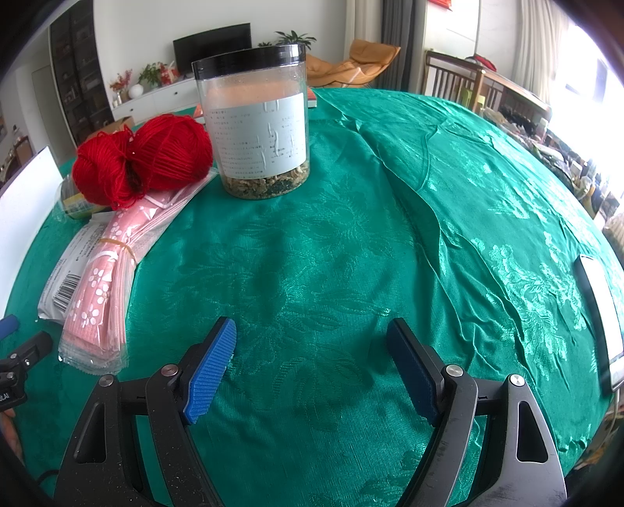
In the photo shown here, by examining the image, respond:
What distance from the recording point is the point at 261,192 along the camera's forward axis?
199mm

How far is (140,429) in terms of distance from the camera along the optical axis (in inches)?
3.38

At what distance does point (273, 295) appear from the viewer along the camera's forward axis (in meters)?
0.145

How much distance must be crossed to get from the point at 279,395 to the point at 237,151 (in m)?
0.169

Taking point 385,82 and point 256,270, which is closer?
point 256,270

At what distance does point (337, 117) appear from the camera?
0.336 metres

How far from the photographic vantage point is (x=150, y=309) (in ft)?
0.446

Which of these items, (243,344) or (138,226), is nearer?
(243,344)

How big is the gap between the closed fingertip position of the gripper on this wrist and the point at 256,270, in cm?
5.3

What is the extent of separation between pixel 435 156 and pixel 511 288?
199 mm

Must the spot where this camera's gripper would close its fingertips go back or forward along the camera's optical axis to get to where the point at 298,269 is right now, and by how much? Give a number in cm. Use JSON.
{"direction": "forward", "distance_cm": 2.7}

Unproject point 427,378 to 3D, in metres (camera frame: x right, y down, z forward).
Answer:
(0.041, 0.042, 0.069)

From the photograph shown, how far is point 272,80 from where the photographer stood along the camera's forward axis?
132 millimetres

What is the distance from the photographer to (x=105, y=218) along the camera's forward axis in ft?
0.551

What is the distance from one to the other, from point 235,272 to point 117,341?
91mm

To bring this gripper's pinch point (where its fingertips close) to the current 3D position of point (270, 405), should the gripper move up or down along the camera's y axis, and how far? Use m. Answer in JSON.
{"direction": "down", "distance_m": 0.037}

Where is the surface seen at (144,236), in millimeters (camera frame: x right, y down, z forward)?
(-130, -17, 159)

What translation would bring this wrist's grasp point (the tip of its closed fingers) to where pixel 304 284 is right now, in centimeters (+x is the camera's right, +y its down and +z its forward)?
(-0.4, -2.0, 2.0)

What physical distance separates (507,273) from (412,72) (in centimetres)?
271.9

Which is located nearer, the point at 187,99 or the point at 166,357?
the point at 166,357

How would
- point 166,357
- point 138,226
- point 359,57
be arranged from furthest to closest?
point 359,57
point 138,226
point 166,357

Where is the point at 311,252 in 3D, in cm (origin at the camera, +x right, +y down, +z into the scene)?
(0.1, -0.4, 16.5)

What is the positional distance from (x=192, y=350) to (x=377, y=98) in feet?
1.884

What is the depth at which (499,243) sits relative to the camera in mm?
172

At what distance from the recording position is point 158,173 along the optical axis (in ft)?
0.481

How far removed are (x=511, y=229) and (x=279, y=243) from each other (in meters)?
0.233

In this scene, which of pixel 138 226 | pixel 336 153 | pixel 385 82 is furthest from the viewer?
pixel 385 82
